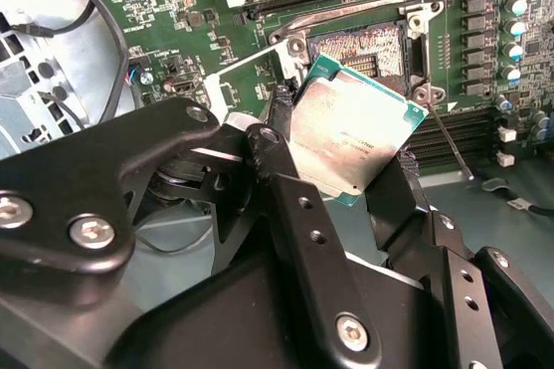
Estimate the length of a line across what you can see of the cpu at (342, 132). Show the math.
Real span ≈ 4.1 cm
Opposite edges: (293, 106), (390, 159)
Span in the image = √((390 - 293)² + (159 - 106)²) = 111 px
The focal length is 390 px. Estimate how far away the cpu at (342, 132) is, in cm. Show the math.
Depth = focal length · real span / span in the image = 390 · 4.1 / 111 = 14.4 cm
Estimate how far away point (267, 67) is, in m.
0.25
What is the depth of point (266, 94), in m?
0.26
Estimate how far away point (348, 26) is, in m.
0.23
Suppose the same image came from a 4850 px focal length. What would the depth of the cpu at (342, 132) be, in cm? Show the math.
Depth = focal length · real span / span in the image = 4850 · 4.1 / 111 = 179.1 cm
